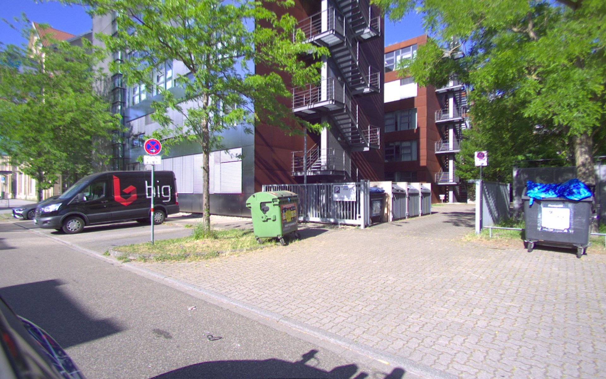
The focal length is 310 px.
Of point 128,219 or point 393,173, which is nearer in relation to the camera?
point 128,219

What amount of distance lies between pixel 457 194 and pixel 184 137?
33246 millimetres

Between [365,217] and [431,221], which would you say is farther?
[431,221]

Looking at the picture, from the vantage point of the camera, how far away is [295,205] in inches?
353

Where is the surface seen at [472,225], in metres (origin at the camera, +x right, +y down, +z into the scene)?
(6.87, 1.41, 12.42)

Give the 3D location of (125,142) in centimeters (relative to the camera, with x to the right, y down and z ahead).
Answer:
(-1313, -337, 2390)

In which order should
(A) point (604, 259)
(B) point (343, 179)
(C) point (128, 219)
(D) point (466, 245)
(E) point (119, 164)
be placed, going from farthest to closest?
(E) point (119, 164) > (B) point (343, 179) > (C) point (128, 219) > (D) point (466, 245) > (A) point (604, 259)

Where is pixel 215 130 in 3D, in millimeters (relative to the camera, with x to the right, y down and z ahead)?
(-2528, -1708, 9588)

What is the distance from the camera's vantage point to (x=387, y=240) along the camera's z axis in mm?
9045

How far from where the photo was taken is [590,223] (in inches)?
248

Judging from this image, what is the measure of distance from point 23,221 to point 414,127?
3346 centimetres

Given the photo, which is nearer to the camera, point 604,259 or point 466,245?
point 604,259

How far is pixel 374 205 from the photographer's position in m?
12.4

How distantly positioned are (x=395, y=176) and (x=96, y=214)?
33740 mm

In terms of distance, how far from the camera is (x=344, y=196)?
38.8 ft

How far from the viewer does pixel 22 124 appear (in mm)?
20768

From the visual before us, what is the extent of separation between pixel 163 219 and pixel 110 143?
14.6 metres

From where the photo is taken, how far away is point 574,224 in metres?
6.42

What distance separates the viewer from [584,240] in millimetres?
6413

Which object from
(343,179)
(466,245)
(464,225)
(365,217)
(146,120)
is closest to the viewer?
(466,245)

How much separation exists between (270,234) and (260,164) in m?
7.21

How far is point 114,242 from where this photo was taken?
1017 cm

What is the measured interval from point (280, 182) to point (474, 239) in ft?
31.3
